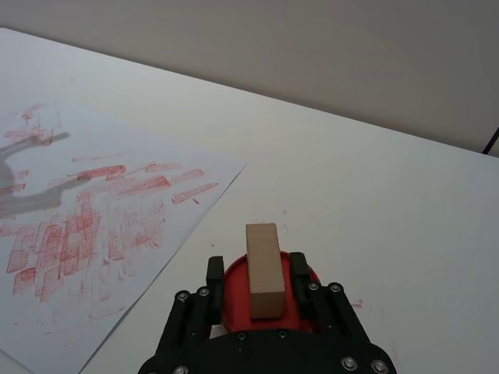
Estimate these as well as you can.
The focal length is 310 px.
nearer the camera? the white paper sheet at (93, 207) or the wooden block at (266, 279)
The wooden block
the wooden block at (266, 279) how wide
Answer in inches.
0.6 inches
